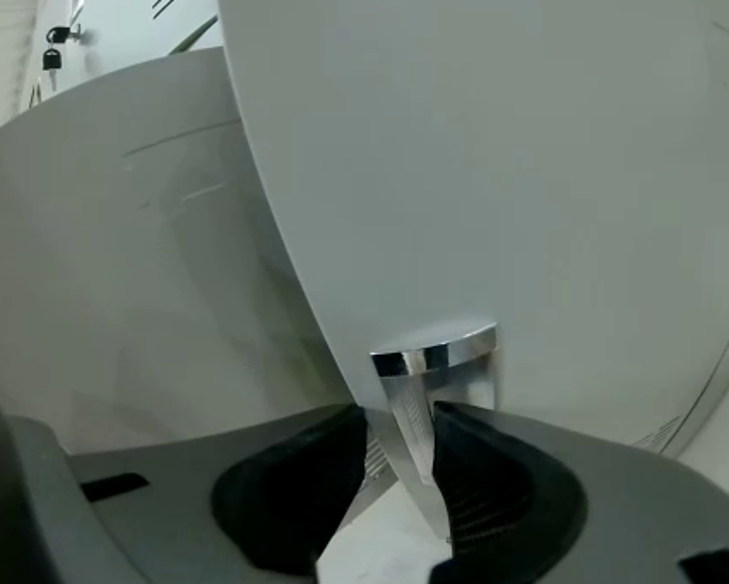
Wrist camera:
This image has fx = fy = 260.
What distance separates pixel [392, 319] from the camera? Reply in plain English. Looking through the camera, pixel [392, 319] is about 8.6 cm away.
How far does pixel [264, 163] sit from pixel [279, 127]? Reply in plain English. As the crow flies, pixel [279, 127] to pixel [264, 163] is 1.2 cm.
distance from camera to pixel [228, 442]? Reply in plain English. Pixel [228, 442] appears at a camera distance of 6.2 cm.
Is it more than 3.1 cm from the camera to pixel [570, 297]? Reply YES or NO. YES
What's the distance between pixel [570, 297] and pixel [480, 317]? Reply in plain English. Between pixel [570, 297] and pixel [480, 317], the distance is 3.2 cm.
